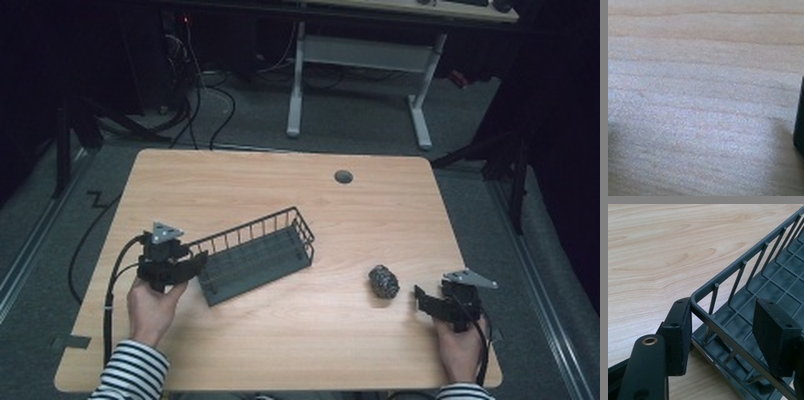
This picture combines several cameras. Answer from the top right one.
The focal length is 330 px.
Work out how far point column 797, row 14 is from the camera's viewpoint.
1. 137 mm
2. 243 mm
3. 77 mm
1
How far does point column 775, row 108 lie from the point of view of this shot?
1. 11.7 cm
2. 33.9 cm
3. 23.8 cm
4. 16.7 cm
1
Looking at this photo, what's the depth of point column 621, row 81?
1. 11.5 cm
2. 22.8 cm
1
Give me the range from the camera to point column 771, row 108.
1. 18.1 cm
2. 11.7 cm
2
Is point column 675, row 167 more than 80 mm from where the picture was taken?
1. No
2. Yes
2
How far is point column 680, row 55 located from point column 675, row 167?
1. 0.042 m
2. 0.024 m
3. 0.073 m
1
